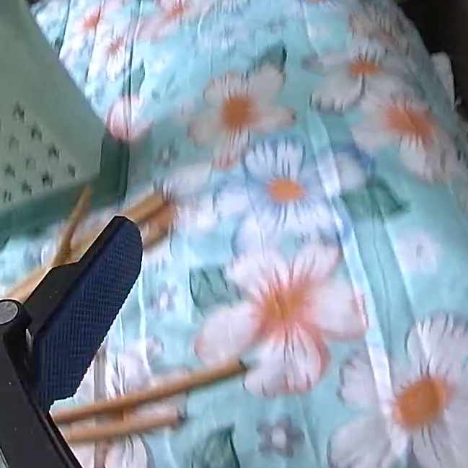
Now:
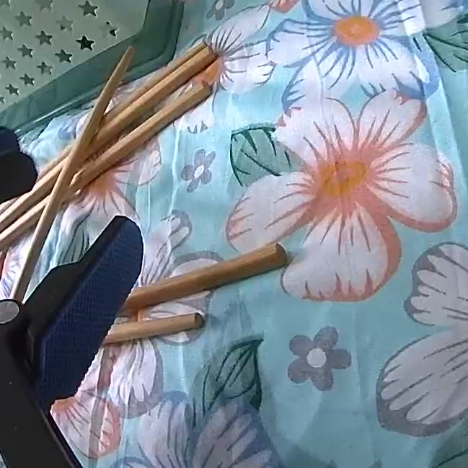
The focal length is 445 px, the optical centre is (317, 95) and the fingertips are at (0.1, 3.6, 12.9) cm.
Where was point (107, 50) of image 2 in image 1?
[65, 186]
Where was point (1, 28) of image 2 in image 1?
out of view
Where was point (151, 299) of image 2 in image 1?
[135, 402]
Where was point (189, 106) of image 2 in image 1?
[149, 246]
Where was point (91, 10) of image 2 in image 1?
[55, 153]
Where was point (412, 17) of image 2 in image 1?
[330, 179]
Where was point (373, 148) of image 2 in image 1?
[304, 283]
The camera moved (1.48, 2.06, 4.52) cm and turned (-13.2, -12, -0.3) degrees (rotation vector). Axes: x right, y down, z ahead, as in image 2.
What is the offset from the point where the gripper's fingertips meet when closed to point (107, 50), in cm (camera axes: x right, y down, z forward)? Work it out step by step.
In image 1: (65, 186)
Lens distortion: too large to triangulate
Depth ≈ 21.9 cm
Right of the camera ≈ -11.3 cm
Down from the camera ≈ -2.5 cm
Offset = (right, down, depth) - fingertips = (-11.3, -2.5, 21.9) - (0.1, 3.6, 12.9) = (-11.4, -6.1, 9.0) cm
Between the fingers? no
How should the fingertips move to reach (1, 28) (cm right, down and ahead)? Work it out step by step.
In image 1: out of view, so can't triangulate
Depth ≈ 19.6 cm
Right of the camera ≈ -17.3 cm
Down from the camera ≈ -3.7 cm
Offset = (right, down, depth) - fingertips = (-17.3, -3.7, 19.6) - (0.1, 3.6, 12.9) = (-17.4, -7.3, 6.7) cm
Between the fingers? no
